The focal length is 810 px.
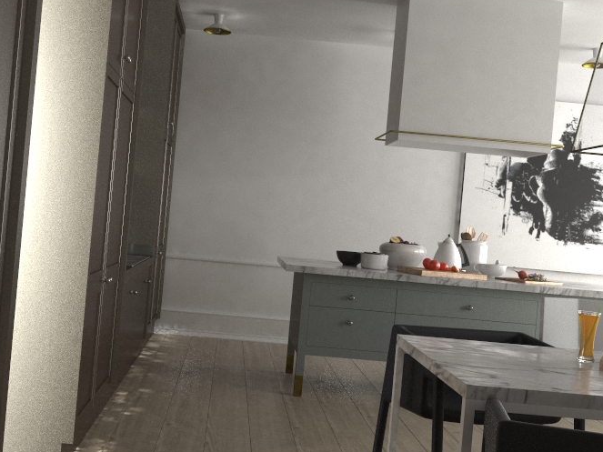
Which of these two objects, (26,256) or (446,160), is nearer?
(26,256)

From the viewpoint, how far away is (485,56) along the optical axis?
4787 millimetres

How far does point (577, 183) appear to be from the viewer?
254 inches

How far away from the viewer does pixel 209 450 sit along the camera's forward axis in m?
3.27

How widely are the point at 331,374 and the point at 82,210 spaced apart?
9.17ft

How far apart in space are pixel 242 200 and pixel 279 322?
989 millimetres

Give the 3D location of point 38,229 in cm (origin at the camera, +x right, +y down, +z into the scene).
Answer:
(-92, 1, 277)

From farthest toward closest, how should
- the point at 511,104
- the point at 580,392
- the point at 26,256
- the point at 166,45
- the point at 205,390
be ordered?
the point at 166,45
the point at 511,104
the point at 205,390
the point at 26,256
the point at 580,392

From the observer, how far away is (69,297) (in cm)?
278

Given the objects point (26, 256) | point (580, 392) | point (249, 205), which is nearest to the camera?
point (580, 392)

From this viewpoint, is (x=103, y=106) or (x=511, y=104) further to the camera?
(x=511, y=104)

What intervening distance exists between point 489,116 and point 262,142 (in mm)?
2034

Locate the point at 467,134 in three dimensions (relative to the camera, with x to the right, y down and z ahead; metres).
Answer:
(0.97, -0.54, 4.78)

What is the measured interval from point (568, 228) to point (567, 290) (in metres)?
2.10

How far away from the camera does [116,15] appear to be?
10.1ft

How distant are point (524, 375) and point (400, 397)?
2.63ft

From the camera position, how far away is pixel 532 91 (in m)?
4.81

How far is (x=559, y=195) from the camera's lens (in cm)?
643

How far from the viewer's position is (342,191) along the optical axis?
6.33 metres

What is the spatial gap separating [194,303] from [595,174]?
3281mm

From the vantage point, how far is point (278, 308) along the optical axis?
248 inches

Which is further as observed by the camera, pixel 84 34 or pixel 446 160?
pixel 446 160

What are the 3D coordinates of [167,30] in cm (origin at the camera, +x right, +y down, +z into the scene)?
(-87, -127, 516)
